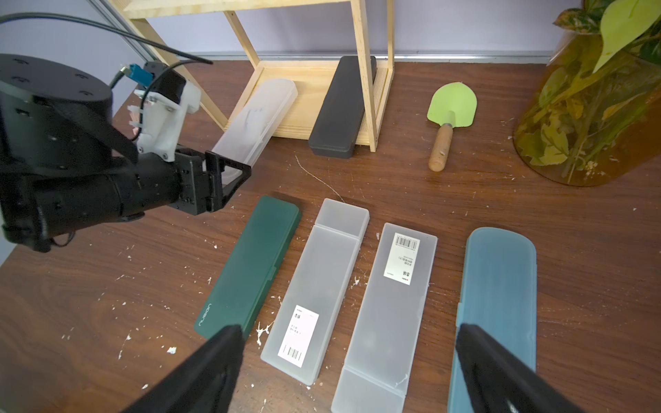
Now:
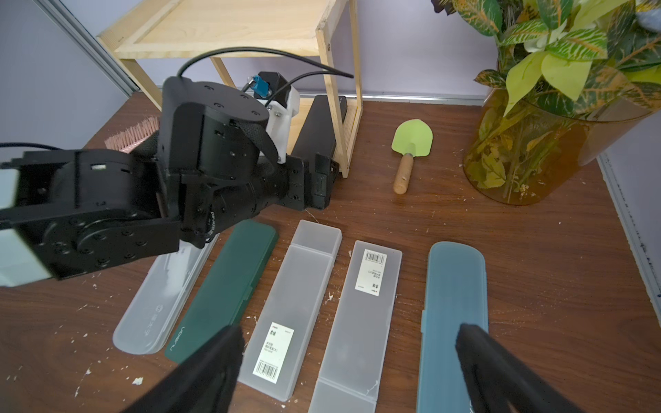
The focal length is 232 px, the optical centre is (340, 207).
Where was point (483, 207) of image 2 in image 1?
[536, 188]
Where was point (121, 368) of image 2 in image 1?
[156, 336]
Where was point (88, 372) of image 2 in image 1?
[128, 337]
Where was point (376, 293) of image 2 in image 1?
[407, 282]
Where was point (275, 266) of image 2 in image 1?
[299, 246]
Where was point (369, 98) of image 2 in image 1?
[401, 58]
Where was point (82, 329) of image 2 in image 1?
[121, 297]
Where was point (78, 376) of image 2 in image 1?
[120, 340]
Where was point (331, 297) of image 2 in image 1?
[357, 282]
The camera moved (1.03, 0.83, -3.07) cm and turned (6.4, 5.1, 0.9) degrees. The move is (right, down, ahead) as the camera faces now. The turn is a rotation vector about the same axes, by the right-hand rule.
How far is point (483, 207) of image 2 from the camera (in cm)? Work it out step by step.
Same point in image 1: (536, 188)
Lens distortion: small
With the camera's turn undone = (536, 188) rotated by (-6.4, -5.1, -0.9) degrees = (502, 212)
Disparity in x = 502 − 483 = 19 px
Pixels from centre = 502 − 340 = 162 px
Depth = (focal length × move right − pixels from centre × move ahead) / disparity = (232 × 1.03 − 162 × (-3.07)) / 19 = (238.96 − (-497.34)) / 19 = 736.3 / 19 = 38.8 cm
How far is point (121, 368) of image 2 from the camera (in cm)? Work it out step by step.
Same point in image 1: (156, 336)
Lens distortion: small, but non-square pixels can throw off triangulation
Depth ≈ 33.1 cm
